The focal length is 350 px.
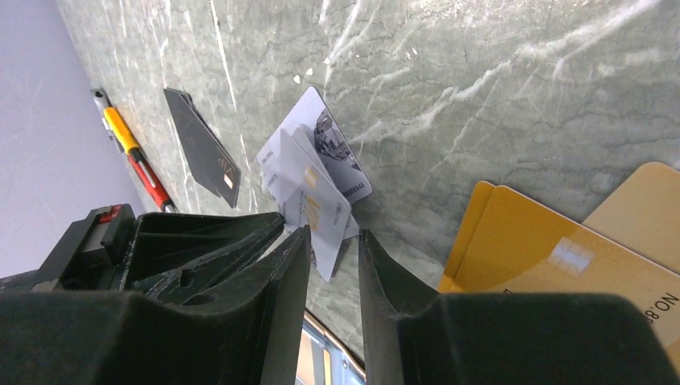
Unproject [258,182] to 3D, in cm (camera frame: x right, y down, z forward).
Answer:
(-6.0, -0.6, 23.6)

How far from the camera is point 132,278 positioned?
0.152 m

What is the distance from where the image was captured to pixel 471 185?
114 millimetres

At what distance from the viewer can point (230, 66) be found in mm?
199

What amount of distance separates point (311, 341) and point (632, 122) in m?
0.236

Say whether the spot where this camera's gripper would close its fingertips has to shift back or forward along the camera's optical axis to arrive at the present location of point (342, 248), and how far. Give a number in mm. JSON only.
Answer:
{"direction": "forward", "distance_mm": 42}

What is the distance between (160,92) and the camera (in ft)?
1.023

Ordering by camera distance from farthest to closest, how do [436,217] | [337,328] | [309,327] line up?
[309,327], [337,328], [436,217]

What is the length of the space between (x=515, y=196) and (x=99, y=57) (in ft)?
1.730

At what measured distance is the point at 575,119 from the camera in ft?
0.276

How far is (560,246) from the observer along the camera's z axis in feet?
0.320

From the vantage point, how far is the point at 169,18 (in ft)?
0.764

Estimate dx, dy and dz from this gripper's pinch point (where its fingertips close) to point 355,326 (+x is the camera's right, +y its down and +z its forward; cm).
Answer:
(1.2, 6.6, 6.8)

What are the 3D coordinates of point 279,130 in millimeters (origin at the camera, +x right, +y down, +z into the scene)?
(-36, -32, 186)

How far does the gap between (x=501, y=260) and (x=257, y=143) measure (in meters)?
0.155

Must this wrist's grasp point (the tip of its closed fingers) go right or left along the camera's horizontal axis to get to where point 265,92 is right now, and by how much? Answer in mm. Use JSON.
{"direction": "left", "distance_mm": 37}

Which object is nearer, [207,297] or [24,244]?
[207,297]

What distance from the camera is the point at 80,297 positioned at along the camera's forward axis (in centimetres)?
3.3

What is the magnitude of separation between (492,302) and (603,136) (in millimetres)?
72

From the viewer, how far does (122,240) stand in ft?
0.551

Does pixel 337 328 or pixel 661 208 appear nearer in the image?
pixel 661 208

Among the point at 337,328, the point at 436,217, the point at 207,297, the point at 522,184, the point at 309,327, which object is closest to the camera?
the point at 207,297

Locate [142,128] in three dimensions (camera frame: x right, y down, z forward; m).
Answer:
(-0.249, -0.076, 0.422)

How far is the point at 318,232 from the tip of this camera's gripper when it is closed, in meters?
0.045

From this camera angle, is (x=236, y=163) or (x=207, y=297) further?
(x=236, y=163)

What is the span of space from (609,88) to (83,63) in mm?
680

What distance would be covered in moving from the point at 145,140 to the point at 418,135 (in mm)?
421
